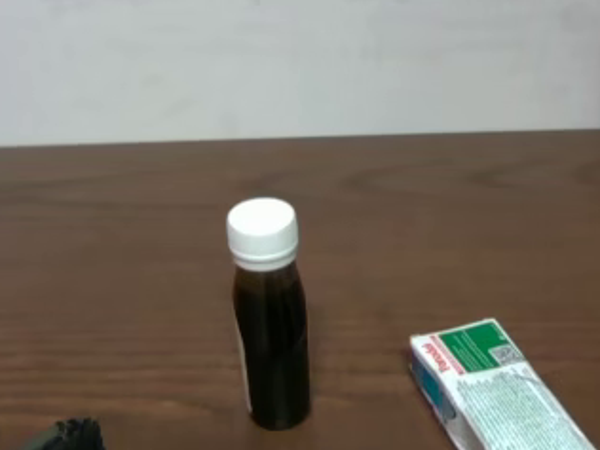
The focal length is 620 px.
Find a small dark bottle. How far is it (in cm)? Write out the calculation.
Position in the image: (261, 223)
Opposite edges: (236, 316), (305, 310)
Size in the image = √((305 − 236)² + (316 − 310)²) = 69 px
Physical size ≈ 3.0 cm
Depth = focal length × physical size / size in the image = 620 × 3.0 / 69 = 27.0 cm
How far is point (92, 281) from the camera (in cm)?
40.8
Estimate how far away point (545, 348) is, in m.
0.360
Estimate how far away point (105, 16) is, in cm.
53.5
